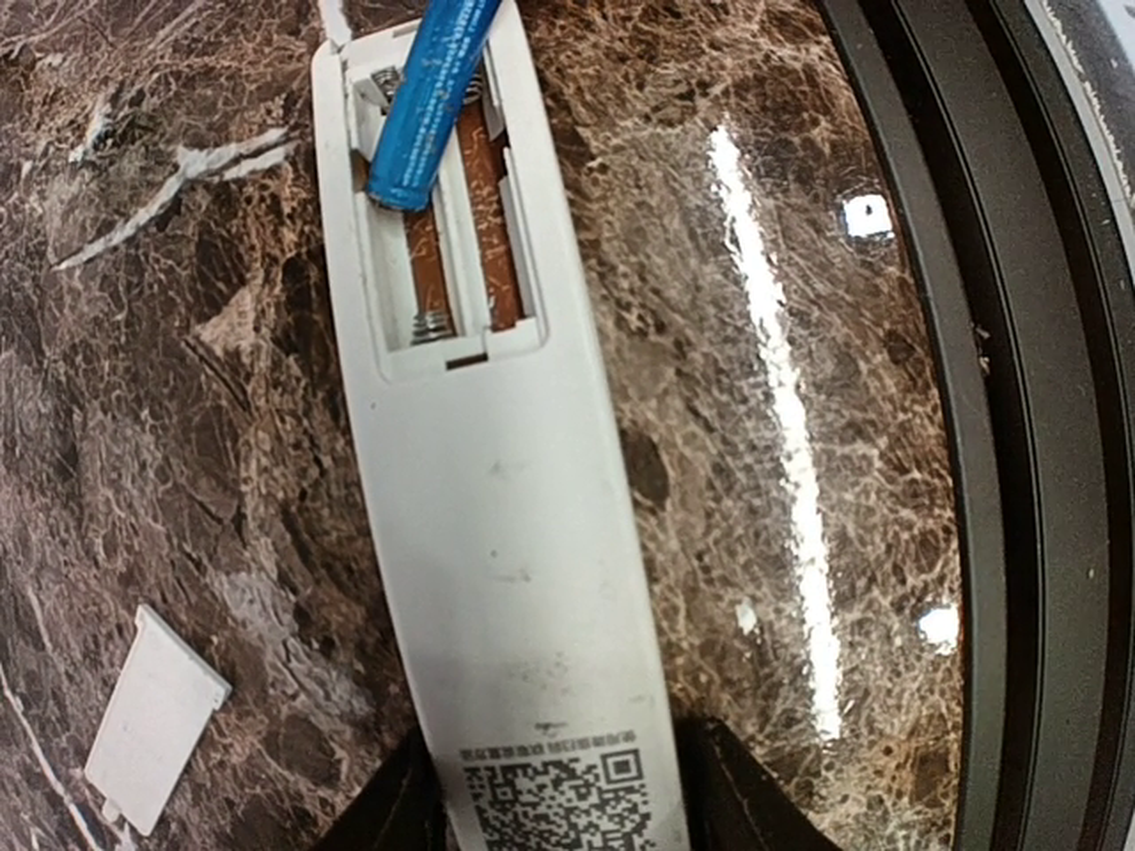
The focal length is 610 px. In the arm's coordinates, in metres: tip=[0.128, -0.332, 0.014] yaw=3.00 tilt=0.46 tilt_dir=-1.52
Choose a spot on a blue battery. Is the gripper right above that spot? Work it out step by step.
Blue battery: at (451, 36)
Going straight down, the gripper lands at: (567, 750)
Gap right in the image ≈ -0.012 m
Gap up in the image ≈ 0.110 m
Image right, in the arm's axes = (cos(yaw), sin(yaw)) = (cos(3.00), sin(3.00)) = (-0.990, 0.141)
Image up, in the arm's axes = (-sin(yaw), cos(yaw)) = (-0.141, -0.990)
Move = gap right × image right + gap up × image up = -0.012 × (-0.990, 0.141) + 0.110 × (-0.141, -0.990) = (-0.004, -0.111) m
New position = tip + move = (0.128, -0.332) + (-0.004, -0.111) = (0.124, -0.443) m
Distance to move = √((-0.004)² + (-0.111)²) = 0.111 m
Lined up (within 0.02 m)? 0.111 ≥ 0.02, so no
